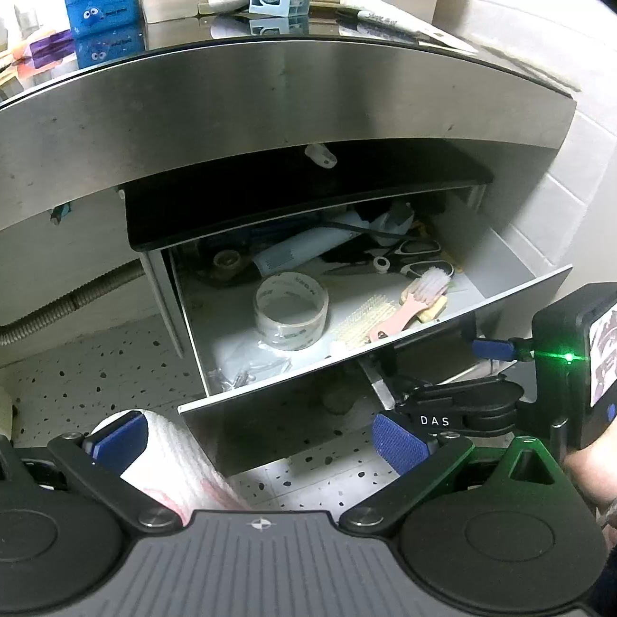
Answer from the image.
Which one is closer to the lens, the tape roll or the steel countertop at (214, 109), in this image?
The steel countertop.
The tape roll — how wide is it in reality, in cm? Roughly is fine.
8 centimeters.
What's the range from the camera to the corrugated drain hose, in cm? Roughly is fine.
55 centimeters.
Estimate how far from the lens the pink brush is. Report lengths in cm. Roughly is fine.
40 centimeters.
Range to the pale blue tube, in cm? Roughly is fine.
42 centimeters.
